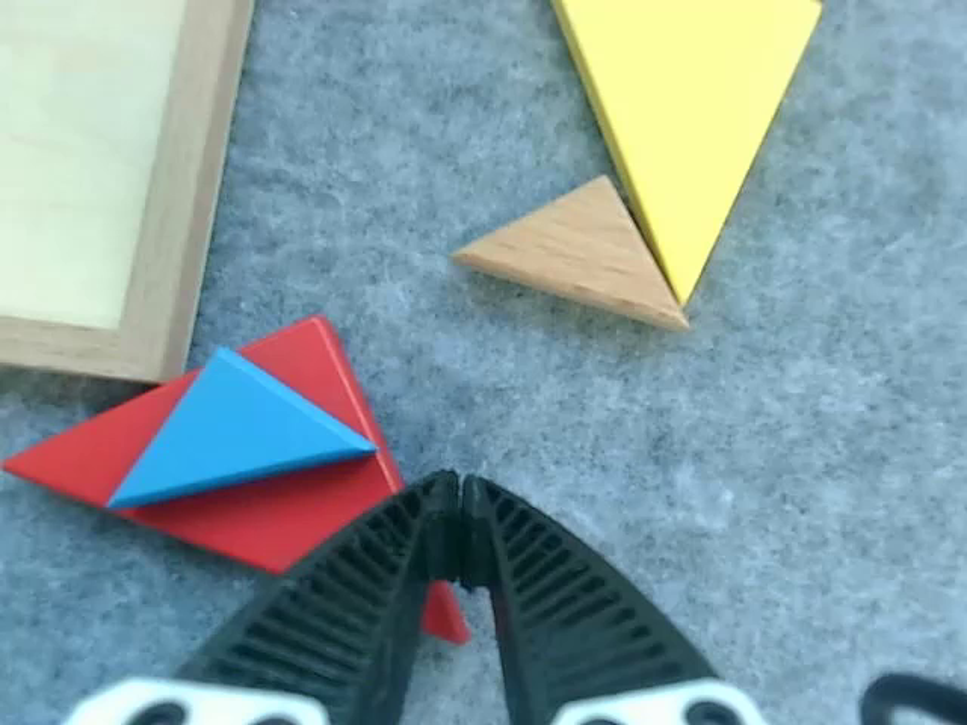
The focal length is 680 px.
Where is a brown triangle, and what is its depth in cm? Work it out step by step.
Location: (579, 249)
Edges: (568, 298), (605, 177)
Size in pixels = sqrt((605 - 568)^2 + (298 - 177)^2) = 127 px
Real size ≈ 2.5 cm
Distance = focal length * real size / size in pixels = 680 * 2.5 / 127 = 13.4 cm
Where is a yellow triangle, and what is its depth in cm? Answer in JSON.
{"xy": [686, 76], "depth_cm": 13.8}
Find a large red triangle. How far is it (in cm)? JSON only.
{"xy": [266, 521], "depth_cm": 12.3}
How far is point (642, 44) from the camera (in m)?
0.139
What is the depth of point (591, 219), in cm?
13.0
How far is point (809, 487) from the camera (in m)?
0.131
